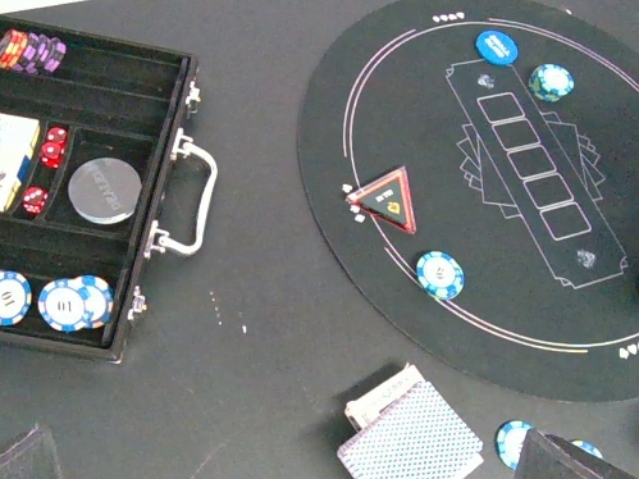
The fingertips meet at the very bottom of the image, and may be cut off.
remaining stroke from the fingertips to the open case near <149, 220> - 0.31 m
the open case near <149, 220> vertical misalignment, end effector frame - down: 0.05 m
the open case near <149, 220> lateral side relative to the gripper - left
